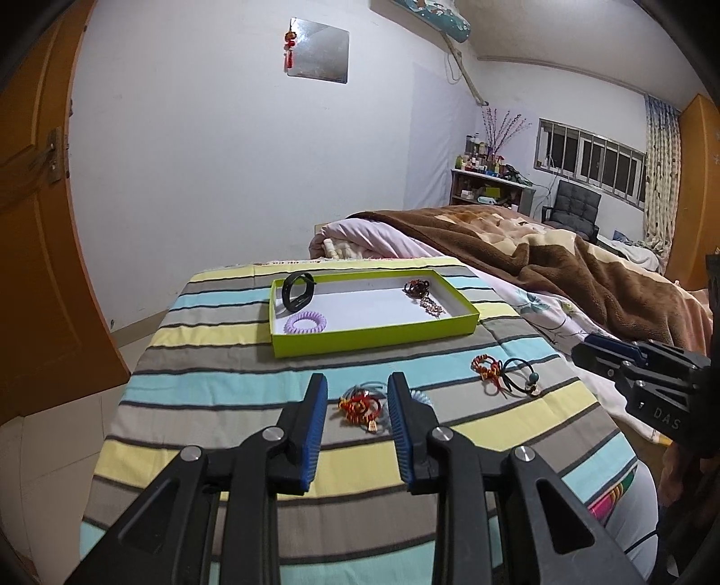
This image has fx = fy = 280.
Operator: Estimate the camera's range to the spot at pixel (565, 195).
Robot: 177.3cm
Operator: Depth-wise, the spot at pixel (295, 426) or the spot at pixel (249, 178): which comes first?
Robot: The spot at pixel (295, 426)
Operator: Depth to the spot at pixel (467, 302), please.
Robot: 38.9cm
Operator: How far off is the spot at pixel (229, 294) from whoever took this picture?
Robot: 43.9cm
